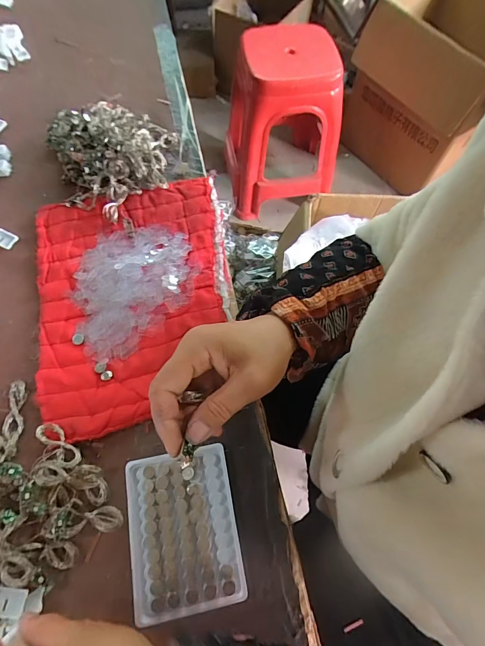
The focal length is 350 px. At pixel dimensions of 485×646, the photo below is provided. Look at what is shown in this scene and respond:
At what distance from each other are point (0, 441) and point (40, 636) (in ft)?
0.601

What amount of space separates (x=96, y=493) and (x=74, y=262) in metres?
0.261

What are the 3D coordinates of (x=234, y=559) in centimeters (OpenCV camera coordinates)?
(-0.7, 21.2, 30.6)

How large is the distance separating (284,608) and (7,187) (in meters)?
0.599

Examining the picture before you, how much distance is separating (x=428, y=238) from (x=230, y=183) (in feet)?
4.255

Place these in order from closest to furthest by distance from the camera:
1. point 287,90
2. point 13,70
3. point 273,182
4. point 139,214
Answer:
point 139,214
point 13,70
point 287,90
point 273,182

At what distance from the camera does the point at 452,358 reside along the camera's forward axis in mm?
174

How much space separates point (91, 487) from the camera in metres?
0.322

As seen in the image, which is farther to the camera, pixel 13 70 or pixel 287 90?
pixel 287 90

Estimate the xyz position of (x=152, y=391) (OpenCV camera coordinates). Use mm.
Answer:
(-60, 45, 229)

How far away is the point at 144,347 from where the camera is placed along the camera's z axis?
0.385 metres

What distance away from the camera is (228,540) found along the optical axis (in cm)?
31.0

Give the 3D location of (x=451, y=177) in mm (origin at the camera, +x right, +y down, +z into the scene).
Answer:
(131, -91, 218)

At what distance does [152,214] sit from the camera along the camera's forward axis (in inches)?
17.99

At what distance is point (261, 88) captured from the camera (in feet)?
3.447

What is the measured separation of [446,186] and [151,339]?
0.996ft

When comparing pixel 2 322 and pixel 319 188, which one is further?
pixel 319 188

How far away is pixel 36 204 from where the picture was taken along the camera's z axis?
472mm

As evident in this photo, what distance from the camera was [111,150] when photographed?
478mm

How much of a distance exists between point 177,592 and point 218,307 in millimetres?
273

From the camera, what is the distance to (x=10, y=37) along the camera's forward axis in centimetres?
62.4

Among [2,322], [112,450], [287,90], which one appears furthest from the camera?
[287,90]

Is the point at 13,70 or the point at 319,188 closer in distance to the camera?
the point at 13,70
